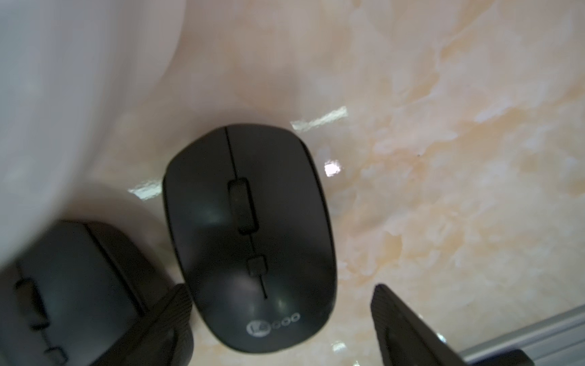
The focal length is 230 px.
What's the camera depth reading for the black mouse at column 248, row 237? Answer in a sentence. -> It's about 77 millimetres away.
What distance is there between the spot at column 41, row 350 and the black mouse at column 248, row 237? Tell me briefly. -> About 84 millimetres apart.
How far does the spot at column 298, row 264 lie from the point of view of this shot? Tell me briefly. -> Close to 83 millimetres.
Under 50 millimetres from the camera, the spot at column 144, row 297? Answer yes or no. -> No.
Estimate, in the real 3D scene, the distance from the spot at column 297, row 209 to the spot at column 257, row 187. Answer in a sentence. -> That's roughly 16 millimetres.
